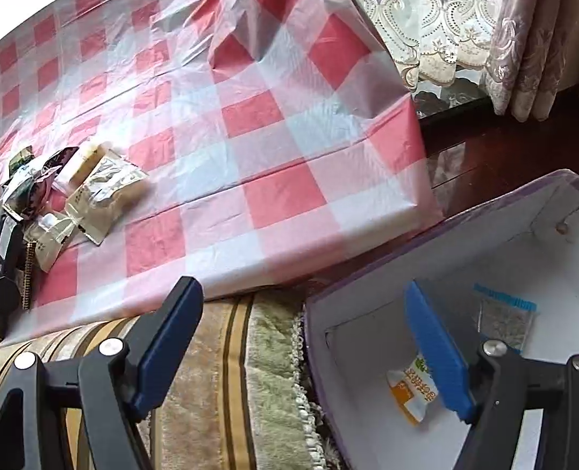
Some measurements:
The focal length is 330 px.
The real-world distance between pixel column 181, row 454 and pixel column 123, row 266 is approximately 169 mm.
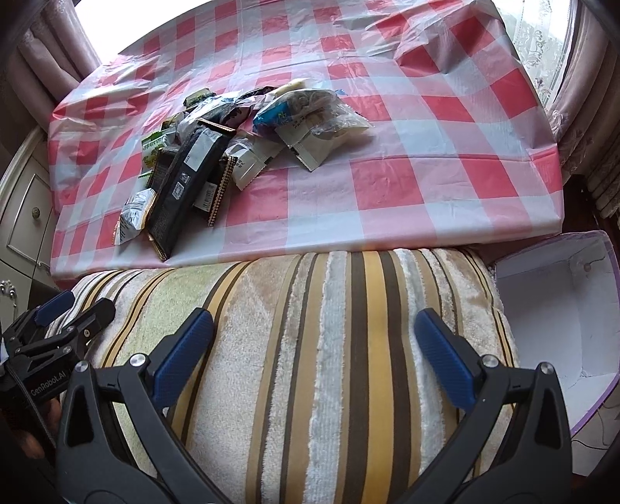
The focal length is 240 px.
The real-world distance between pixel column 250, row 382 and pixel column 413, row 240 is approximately 141 mm.
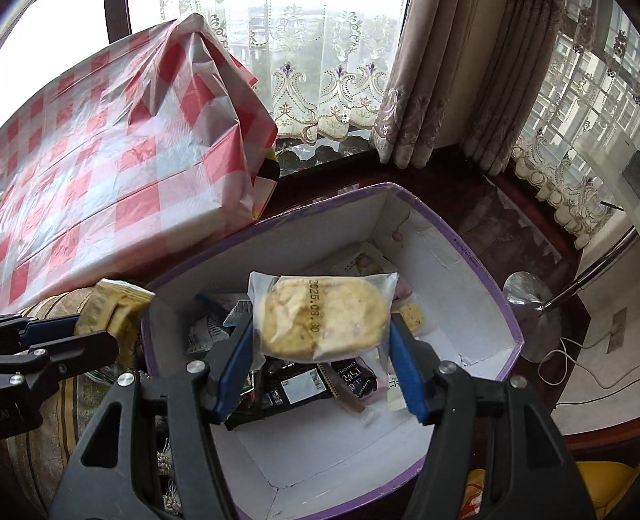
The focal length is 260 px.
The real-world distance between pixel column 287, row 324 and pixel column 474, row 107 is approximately 1539 mm.
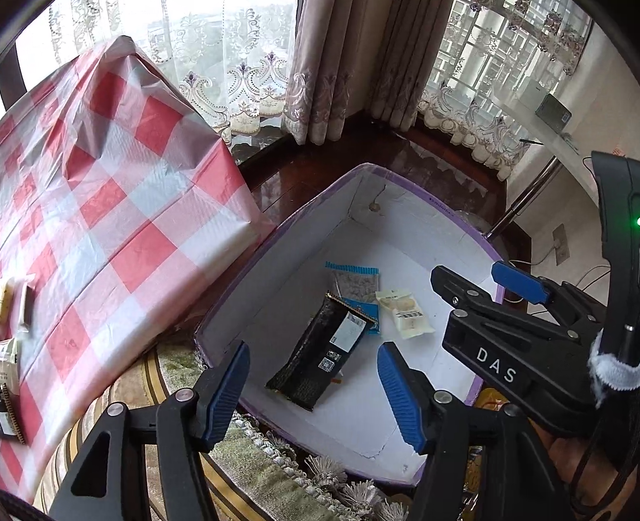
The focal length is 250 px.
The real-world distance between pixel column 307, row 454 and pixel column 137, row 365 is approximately 148 mm.
